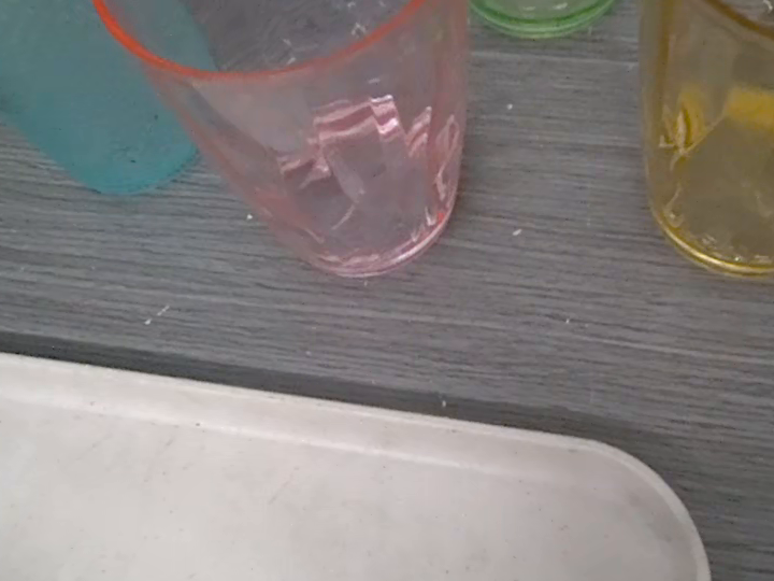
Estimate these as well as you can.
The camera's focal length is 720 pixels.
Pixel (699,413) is zero centimetres above the table.
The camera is twenty centimetres above the table.
